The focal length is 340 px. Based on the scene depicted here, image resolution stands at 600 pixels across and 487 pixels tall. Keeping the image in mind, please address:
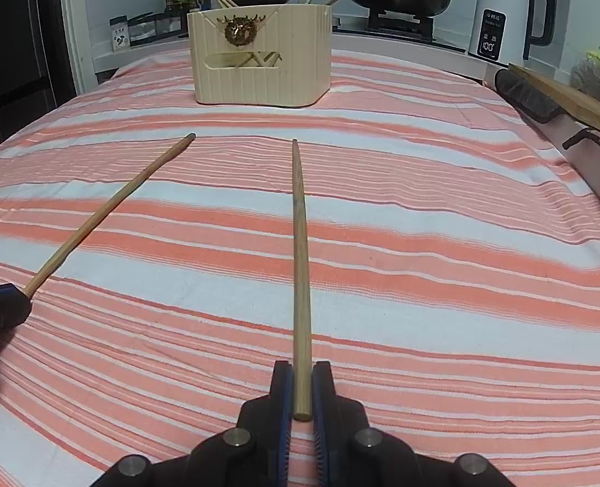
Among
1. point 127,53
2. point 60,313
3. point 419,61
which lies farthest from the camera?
point 127,53

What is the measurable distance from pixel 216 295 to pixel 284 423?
0.08 metres

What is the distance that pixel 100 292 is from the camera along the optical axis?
155mm

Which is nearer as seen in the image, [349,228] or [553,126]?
[349,228]

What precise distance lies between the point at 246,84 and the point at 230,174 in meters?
0.18

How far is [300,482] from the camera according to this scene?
3.58 inches

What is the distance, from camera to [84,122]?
398mm

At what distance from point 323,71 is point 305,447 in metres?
0.41

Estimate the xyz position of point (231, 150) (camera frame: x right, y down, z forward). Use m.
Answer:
(-0.058, -0.080, 0.277)

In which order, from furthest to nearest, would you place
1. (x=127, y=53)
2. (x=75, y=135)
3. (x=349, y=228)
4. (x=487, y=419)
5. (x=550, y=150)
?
1. (x=127, y=53)
2. (x=75, y=135)
3. (x=550, y=150)
4. (x=349, y=228)
5. (x=487, y=419)

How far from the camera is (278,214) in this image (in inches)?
8.09

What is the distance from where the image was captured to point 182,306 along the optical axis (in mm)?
150

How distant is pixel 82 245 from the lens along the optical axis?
0.18 m

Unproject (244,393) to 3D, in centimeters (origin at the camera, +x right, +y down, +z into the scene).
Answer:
(-2.1, 5.6, 11.7)

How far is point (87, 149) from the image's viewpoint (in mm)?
314

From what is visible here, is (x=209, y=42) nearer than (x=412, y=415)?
No

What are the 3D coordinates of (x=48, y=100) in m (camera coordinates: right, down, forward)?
(-0.787, -0.482, 0.786)

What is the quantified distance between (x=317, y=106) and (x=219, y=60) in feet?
0.43

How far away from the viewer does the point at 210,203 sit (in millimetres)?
215

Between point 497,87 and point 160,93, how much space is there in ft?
1.89

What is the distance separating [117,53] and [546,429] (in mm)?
1081

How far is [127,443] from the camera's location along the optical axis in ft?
0.32

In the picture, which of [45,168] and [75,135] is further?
[75,135]
